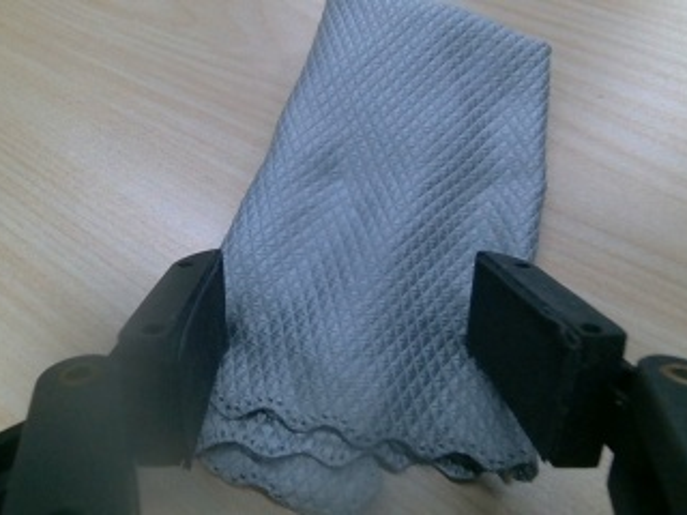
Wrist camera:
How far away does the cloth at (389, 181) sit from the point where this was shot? 4.3 in
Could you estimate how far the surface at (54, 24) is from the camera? 6.2 in
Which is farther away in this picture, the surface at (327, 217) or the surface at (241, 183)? the surface at (241, 183)
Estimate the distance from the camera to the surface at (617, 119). 6.0 in
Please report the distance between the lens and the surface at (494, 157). 4.7 in
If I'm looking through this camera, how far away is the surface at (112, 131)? 5.3 in
